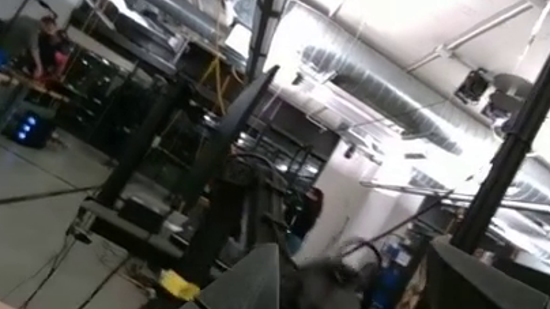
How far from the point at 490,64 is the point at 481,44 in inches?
10.41

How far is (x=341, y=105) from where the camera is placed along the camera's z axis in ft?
17.944

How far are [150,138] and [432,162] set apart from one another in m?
4.646

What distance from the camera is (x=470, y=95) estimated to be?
12.494ft

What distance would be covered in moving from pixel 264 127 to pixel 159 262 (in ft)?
14.785

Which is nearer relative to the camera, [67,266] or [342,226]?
[67,266]

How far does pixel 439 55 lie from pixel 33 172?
4510 millimetres

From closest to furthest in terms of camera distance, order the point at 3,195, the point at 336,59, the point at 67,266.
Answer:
1. the point at 67,266
2. the point at 3,195
3. the point at 336,59

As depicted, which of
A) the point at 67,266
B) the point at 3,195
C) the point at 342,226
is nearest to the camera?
the point at 67,266

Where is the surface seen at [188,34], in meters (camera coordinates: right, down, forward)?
(-1.060, -1.486, 5.696)

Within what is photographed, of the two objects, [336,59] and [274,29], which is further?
[336,59]

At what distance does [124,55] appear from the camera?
5725 mm

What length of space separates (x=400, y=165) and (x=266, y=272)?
18.750 ft

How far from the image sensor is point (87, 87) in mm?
5708

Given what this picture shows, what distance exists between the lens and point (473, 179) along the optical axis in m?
4.955

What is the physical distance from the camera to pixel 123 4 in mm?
5648

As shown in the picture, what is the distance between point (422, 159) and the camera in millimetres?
5364

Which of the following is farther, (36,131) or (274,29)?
(36,131)

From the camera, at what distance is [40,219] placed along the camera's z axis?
151.59 inches

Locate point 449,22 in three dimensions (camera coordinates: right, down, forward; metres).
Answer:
(1.411, -1.061, 3.489)

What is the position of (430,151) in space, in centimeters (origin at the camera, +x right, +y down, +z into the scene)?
(186.2, -3.3, 512.2)

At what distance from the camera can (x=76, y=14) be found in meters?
5.653

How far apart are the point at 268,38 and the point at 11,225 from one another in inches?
97.73
